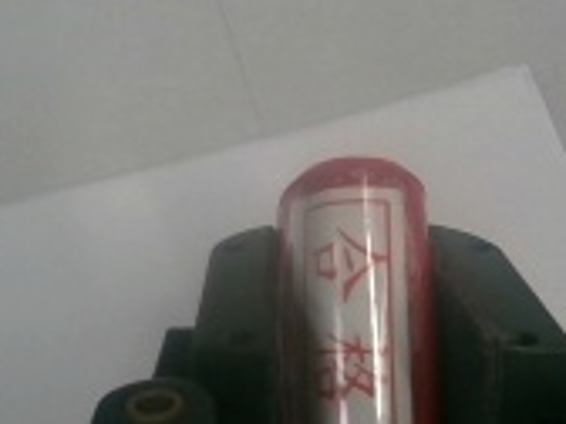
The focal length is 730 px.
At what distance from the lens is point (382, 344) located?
3.51 inches

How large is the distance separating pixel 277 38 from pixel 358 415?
0.335 ft

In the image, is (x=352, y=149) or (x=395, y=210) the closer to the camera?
(x=395, y=210)

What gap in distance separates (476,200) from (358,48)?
0.044 meters

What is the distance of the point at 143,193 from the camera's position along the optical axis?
0.148 m

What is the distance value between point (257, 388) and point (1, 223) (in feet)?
0.288

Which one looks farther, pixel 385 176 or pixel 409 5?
pixel 409 5

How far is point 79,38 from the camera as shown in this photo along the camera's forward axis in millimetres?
164

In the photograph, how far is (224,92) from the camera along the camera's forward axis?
0.160 meters

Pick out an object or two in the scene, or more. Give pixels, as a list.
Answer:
- clear cylindrical stamp (358, 334)

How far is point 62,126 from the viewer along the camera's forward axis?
155 millimetres

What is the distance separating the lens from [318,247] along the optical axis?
0.095 m

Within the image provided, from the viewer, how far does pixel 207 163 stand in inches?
5.93

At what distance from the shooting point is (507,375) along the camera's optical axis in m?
0.074

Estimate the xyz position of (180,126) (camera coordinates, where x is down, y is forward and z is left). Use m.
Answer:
(-0.018, 0.156, 0.022)

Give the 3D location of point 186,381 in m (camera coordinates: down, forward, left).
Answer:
(0.017, 0.074, 0.010)

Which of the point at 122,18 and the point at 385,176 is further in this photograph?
the point at 122,18

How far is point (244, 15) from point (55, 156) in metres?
0.053
